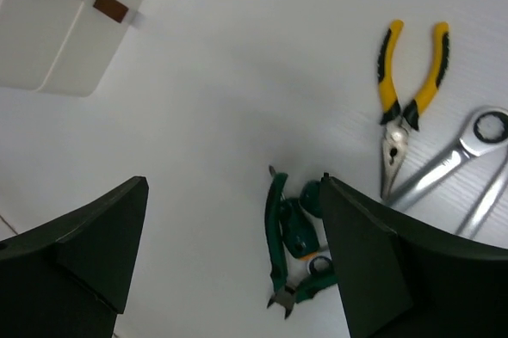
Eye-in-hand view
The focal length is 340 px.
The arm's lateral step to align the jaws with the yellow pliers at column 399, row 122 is 0.150m to the right.
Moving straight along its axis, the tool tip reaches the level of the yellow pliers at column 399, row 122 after 0.127m.
